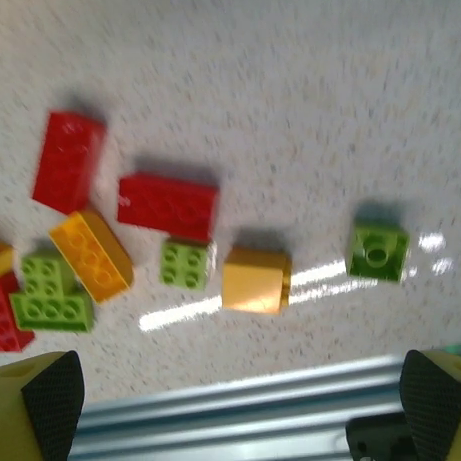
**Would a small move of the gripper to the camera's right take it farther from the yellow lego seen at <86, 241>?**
Yes

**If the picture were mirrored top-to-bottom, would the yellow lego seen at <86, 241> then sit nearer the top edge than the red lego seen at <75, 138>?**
Yes

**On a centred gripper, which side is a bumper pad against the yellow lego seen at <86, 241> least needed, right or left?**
Right

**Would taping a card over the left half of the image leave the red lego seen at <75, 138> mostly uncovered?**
No

